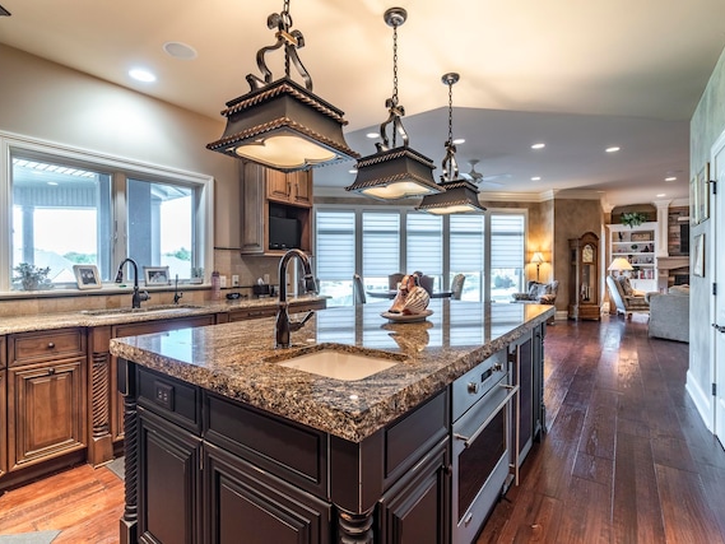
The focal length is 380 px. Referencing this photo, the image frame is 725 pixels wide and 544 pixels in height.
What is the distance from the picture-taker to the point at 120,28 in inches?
96.5

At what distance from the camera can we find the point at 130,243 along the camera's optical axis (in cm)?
332

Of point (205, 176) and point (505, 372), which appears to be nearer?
point (505, 372)

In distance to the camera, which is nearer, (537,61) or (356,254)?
(537,61)

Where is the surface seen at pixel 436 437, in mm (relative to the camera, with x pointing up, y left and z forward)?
(-533, -238, 1235)

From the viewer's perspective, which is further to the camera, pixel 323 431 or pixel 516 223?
pixel 516 223

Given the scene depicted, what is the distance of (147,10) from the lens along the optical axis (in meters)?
2.28

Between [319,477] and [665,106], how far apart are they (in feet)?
14.8

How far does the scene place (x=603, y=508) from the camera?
1998mm

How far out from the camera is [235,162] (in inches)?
161

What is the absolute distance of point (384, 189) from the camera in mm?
2586

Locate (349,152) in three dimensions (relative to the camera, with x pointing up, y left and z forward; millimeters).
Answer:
(562, 60, 1803)

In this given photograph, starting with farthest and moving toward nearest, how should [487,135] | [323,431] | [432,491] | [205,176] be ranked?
[487,135], [205,176], [432,491], [323,431]

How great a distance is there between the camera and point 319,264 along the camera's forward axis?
7.88 m

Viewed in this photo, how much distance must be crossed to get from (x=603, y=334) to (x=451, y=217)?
3743mm

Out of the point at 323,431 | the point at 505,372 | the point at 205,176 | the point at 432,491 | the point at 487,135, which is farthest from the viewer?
the point at 487,135

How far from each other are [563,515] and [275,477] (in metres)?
1.68

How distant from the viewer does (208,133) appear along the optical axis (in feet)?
12.7

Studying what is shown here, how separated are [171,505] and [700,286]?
167 inches

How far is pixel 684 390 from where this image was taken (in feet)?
12.4

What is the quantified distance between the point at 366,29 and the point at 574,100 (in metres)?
2.17

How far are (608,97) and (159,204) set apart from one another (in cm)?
419

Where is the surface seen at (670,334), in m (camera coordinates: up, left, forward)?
(-1.00, -4.92, 6.12)
